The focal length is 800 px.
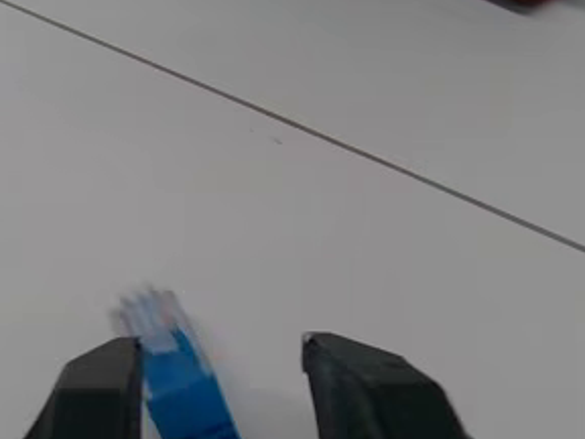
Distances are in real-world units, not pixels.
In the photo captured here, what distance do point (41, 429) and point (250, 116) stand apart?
13.9 cm

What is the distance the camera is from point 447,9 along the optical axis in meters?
0.26

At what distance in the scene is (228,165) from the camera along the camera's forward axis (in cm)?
18.8

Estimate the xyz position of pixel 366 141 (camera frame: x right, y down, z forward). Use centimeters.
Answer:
(1.7, -1.9, 20.6)

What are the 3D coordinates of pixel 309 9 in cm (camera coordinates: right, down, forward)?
(0.4, -6.0, 24.1)

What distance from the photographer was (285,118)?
0.20m

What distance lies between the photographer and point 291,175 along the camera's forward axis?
0.19 meters

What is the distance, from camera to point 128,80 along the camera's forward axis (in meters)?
0.20

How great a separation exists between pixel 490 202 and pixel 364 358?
12.2 centimetres

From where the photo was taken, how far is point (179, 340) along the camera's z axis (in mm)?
130

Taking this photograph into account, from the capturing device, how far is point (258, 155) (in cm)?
19.3

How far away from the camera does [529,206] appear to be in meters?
0.20
